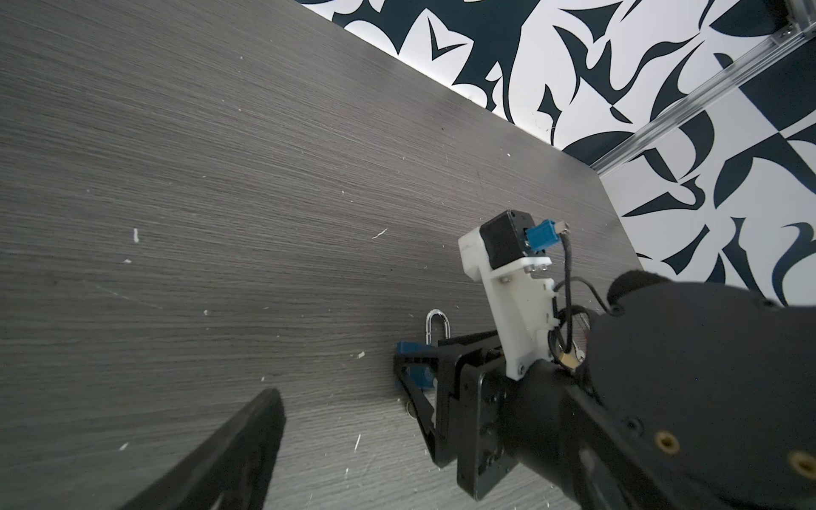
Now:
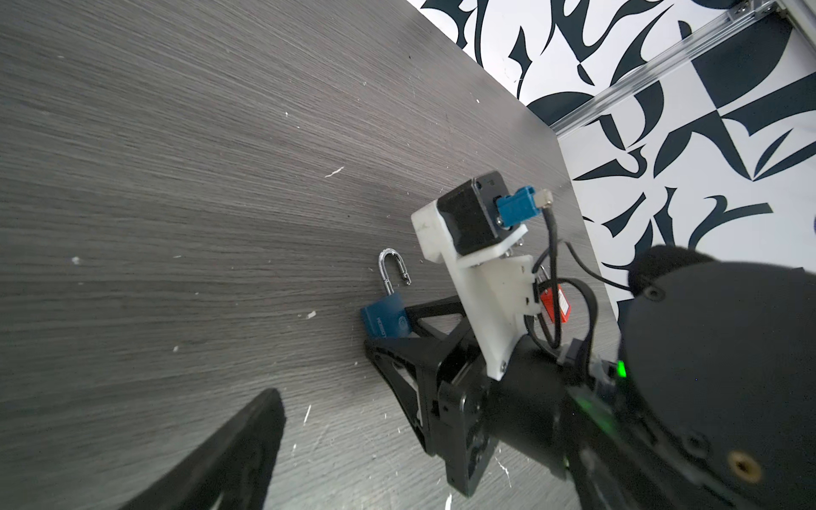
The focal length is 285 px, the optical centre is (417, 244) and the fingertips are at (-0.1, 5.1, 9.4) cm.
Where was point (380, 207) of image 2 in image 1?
[418, 260]
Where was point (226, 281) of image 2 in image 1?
[298, 326]
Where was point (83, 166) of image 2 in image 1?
[201, 244]
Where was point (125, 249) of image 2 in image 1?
[234, 303]
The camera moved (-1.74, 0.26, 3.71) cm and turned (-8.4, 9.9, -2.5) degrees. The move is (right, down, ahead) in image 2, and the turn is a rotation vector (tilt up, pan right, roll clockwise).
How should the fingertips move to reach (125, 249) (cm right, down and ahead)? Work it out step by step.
Same point in image 1: (234, 303)
Lens distortion: small
Corrected for the turn = (234, 303) rotated by (8.4, -9.9, 2.5) degrees = (158, 255)
Shift in x = 158 − 125 = 33 px
Pixels from centre = 158 − 417 = -259 px
Depth = (focal length × move right − pixels from centre × move ahead) / shift = (285 × (-1.74) − (-259) × 3.71) / 33 = (-495.9 − (-960.89)) / 33 = 464.99 / 33 = 14.1 cm
Right of the camera = (x − centre x) × depth / focal length = (125 − 417) × 14.1 / 285 = -14.4 cm
Down from the camera = (y − centre y) × depth / focal length = (249 − 244) × 14.1 / 285 = 0.2 cm
Offset = (right, down, depth) − fingertips = (-14.4, 0.2, 14.1) − (-0.1, 5.1, 9.4) = (-14.3, -4.9, 4.7) cm
Between the fingers? no
